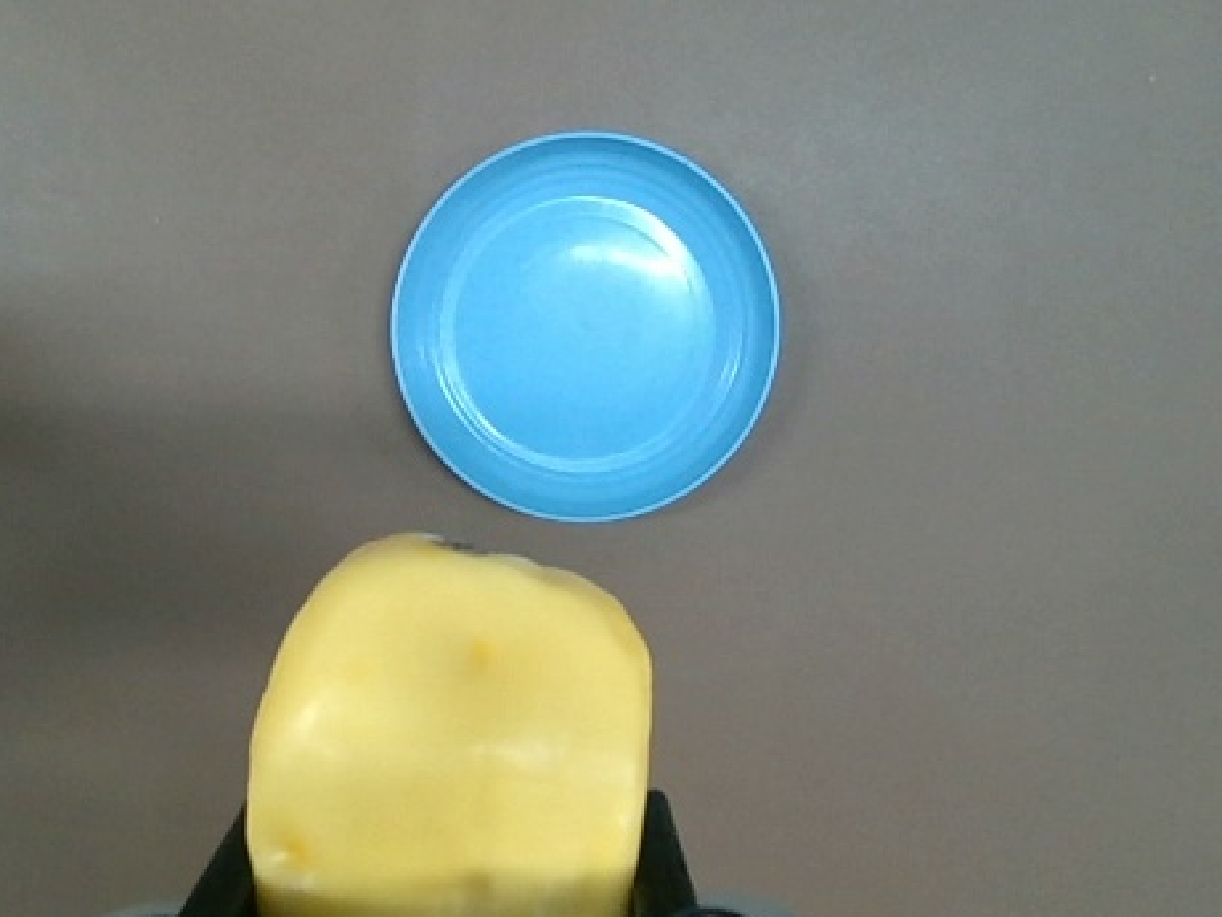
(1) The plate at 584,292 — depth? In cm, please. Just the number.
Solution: 53.5
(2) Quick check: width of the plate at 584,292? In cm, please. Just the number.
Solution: 19.6
